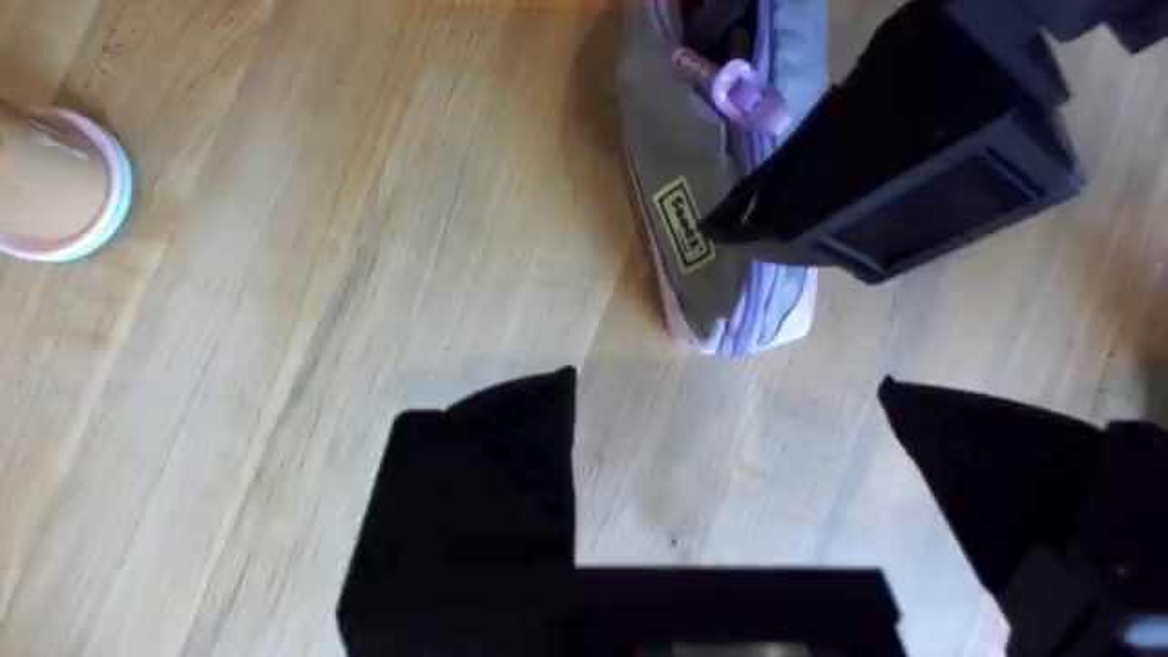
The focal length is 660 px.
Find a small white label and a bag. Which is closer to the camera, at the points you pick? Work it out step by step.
Small white label: pixel (676, 203), depth: about 30.0 cm
Bag: pixel (712, 115), depth: about 27.2 cm
Comparison: 27.2 < 30.0
Closer: bag
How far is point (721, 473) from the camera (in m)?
0.341
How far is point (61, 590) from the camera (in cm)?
34.3
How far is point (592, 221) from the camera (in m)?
0.350
